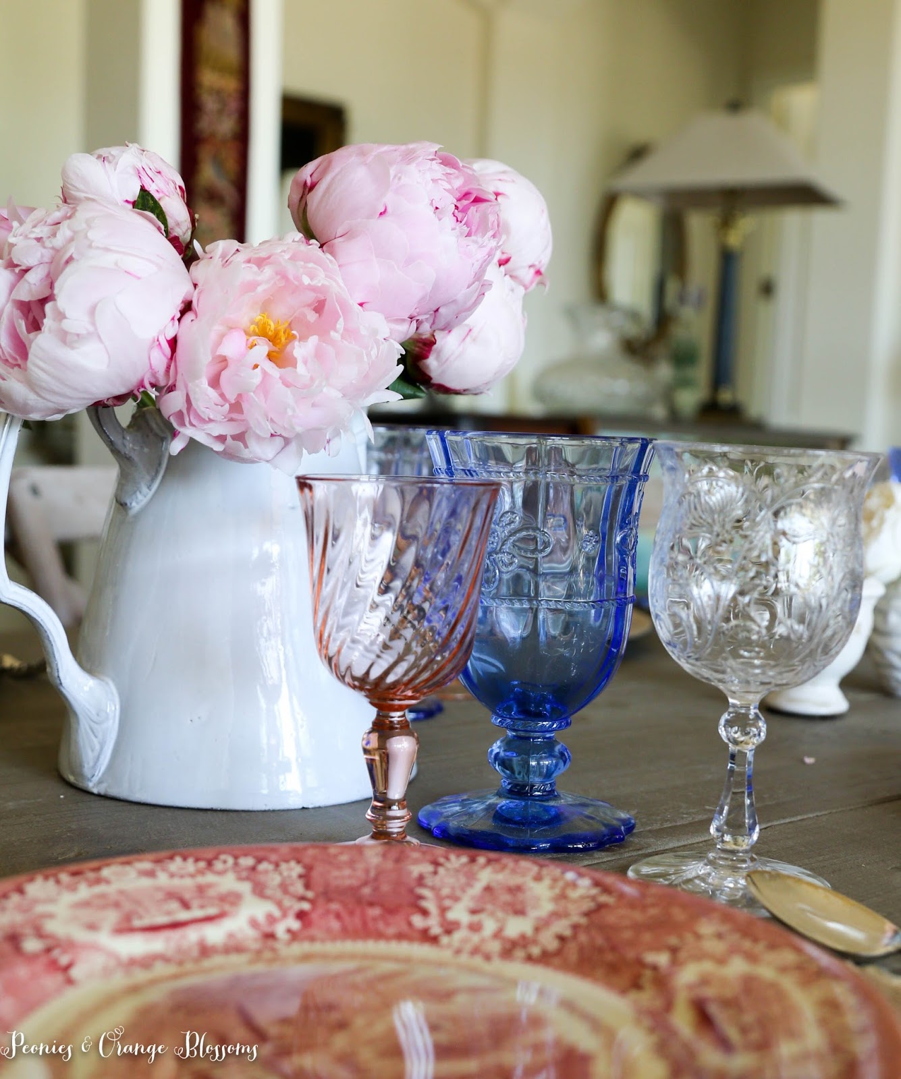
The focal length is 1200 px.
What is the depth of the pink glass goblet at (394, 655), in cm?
48.9
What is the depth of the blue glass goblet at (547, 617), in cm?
58.3
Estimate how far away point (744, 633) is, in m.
0.54
